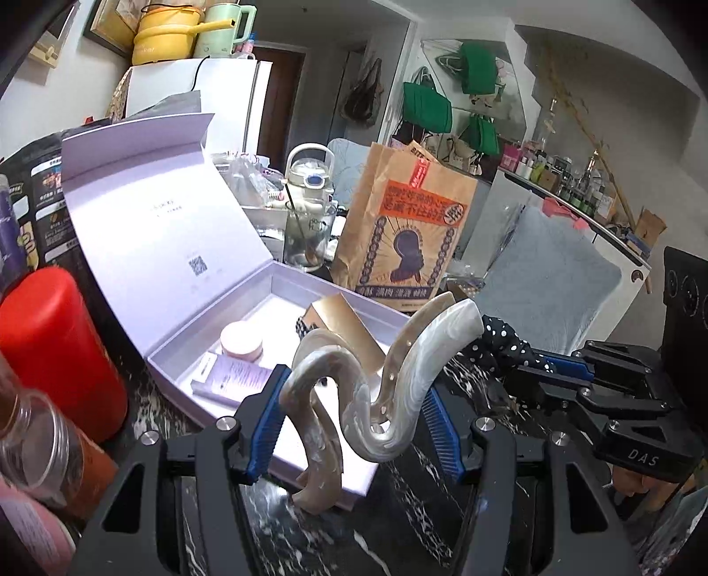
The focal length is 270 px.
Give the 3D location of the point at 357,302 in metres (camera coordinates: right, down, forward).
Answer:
(0.006, 0.003, 0.348)

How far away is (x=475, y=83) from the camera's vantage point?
150.1cm

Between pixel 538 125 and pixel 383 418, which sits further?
pixel 538 125

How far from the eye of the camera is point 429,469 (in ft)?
0.760

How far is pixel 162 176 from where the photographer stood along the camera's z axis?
248 mm

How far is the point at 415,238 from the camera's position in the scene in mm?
357

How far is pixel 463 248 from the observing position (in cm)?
190.8

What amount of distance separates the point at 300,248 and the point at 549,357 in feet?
1.333

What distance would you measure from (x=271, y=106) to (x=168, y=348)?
12.645 feet

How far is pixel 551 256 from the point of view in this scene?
0.730 metres

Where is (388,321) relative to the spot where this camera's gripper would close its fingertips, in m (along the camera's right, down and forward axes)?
(0.046, -0.009, 0.212)

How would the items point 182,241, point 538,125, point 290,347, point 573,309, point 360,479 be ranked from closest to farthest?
point 360,479 → point 182,241 → point 290,347 → point 573,309 → point 538,125

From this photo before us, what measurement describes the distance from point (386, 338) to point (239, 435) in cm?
29.3

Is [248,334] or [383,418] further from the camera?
[248,334]

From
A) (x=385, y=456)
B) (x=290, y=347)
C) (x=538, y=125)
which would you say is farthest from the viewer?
(x=538, y=125)

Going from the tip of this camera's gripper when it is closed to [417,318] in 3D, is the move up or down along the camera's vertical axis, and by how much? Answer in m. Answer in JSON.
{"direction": "up", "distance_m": 0.026}

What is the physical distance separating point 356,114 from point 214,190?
2044mm

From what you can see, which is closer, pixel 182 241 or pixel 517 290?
pixel 182 241

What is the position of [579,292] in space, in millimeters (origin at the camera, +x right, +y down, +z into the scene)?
(743, -26, 664)

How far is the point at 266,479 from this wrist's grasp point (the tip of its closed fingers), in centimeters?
15.9

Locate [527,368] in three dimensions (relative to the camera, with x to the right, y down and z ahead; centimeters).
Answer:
(9.4, 3.7, 12.1)

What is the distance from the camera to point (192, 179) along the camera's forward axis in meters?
0.283

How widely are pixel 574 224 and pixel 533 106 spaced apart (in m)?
1.037

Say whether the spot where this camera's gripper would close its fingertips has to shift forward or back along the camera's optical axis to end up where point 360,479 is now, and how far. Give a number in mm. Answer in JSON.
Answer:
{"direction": "forward", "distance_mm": 81}

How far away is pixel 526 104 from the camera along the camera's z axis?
1223 mm

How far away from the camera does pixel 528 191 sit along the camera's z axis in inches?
51.94

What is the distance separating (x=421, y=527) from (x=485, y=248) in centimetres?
176.6
